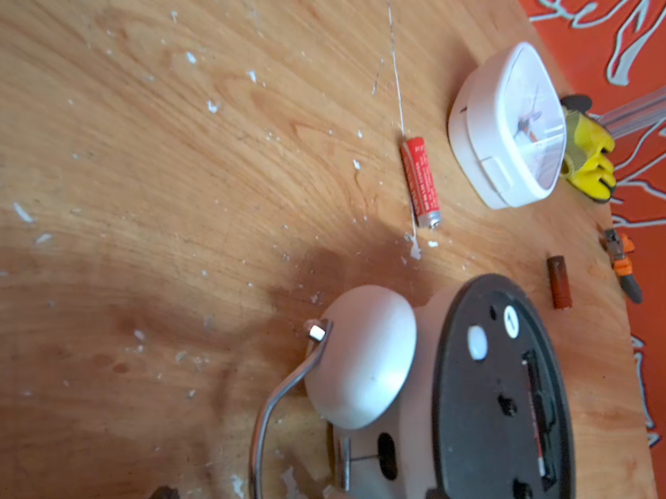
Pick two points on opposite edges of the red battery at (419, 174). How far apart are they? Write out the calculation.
Physical size ≈ 5.0 cm
Edges: (411, 139), (431, 228)
Apparent size = √((431 − 411)² + (228 − 139)²) = 91 px
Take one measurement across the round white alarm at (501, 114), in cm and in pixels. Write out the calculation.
Physical size ≈ 9.7 cm
Edges: (480, 67), (539, 199)
Apparent size = √((539 − 480)² + (199 − 67)²) = 145 px
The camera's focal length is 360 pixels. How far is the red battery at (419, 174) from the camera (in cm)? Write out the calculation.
Distance = focal length × physical size ÷ apparent size = 360 × 5.0 ÷ 91 = 19.8 cm
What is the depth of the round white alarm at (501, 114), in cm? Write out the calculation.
Distance = focal length × physical size ÷ apparent size = 360 × 9.7 ÷ 145 = 24.1 cm
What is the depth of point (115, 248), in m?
0.108
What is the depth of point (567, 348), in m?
0.353
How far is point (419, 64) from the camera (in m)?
0.250
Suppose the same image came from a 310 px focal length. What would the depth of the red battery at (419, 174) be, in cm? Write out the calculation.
Distance = focal length × physical size ÷ apparent size = 310 × 5.0 ÷ 91 = 17.0 cm
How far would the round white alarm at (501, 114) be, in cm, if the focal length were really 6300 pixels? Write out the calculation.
Distance = focal length × physical size ÷ apparent size = 6300 × 9.7 ÷ 145 = 421.4 cm
